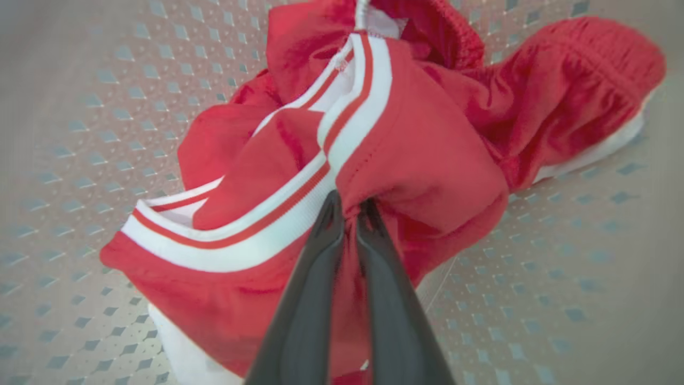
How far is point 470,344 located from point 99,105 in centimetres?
21.6

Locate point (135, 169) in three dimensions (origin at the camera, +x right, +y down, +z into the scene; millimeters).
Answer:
(-111, -8, 137)

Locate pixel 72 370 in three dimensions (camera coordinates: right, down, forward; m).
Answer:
(-0.120, 0.083, 0.105)

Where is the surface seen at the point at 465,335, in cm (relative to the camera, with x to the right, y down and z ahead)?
(7.1, 8.6, 14.7)

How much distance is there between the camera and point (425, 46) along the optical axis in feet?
0.53

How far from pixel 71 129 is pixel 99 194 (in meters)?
0.04

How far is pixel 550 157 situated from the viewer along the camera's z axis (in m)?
0.13

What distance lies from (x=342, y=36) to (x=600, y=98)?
0.12m

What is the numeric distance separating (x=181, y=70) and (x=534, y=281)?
208 mm

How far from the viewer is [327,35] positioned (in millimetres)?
149

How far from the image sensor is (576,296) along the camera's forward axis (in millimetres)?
104

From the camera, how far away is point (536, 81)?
0.11 m

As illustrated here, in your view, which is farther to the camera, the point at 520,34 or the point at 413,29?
the point at 413,29

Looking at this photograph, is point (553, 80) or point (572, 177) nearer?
point (553, 80)

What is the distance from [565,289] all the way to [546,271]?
0.042 feet

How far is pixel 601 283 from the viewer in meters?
0.10

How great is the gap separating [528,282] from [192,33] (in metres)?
0.21

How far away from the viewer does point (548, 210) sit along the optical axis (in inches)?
5.42

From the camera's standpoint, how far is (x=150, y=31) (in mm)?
110

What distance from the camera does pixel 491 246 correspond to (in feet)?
0.54
